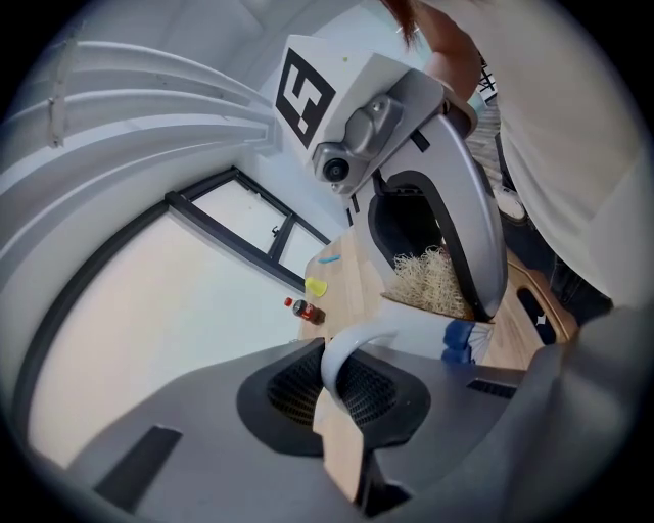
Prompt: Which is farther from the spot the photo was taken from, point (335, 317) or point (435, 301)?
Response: point (335, 317)

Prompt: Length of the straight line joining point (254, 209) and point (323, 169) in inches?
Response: 57.9

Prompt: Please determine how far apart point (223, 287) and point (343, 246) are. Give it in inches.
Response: 28.9

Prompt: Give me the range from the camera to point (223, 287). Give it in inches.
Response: 32.3

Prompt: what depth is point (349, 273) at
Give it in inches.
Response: 23.1

